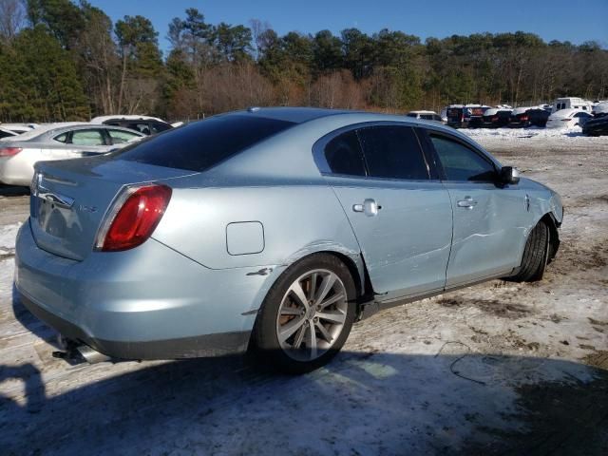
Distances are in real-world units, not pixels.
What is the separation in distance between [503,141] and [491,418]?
79.2 ft

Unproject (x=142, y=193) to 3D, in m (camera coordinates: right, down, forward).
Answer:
(-0.78, -0.17, 2.44)

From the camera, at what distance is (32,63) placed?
52.6 m

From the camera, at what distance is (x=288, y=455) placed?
2.31 meters

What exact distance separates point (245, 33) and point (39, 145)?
66.1 m

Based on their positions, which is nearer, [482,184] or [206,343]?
[206,343]

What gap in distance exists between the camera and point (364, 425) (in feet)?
8.32

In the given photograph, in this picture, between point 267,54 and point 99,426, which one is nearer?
point 99,426

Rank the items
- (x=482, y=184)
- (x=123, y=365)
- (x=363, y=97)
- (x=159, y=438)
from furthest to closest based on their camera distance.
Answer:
1. (x=363, y=97)
2. (x=482, y=184)
3. (x=123, y=365)
4. (x=159, y=438)

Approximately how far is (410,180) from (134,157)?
1.81m

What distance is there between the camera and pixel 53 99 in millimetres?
53781

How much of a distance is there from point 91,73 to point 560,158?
191 ft

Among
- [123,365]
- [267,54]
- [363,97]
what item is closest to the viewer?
[123,365]

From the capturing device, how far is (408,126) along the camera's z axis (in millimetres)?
3660

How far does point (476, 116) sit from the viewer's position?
124 ft

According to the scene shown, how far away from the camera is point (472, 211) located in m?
3.76

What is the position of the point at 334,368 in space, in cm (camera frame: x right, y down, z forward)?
(19, 86, 311)

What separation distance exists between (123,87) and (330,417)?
2457 inches

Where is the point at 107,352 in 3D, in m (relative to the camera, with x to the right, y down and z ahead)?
(-0.93, 0.59, 2.42)

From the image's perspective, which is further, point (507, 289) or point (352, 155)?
point (507, 289)

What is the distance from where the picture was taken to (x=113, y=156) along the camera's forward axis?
131 inches

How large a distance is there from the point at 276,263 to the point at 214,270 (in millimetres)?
344

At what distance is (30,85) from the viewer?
5256cm
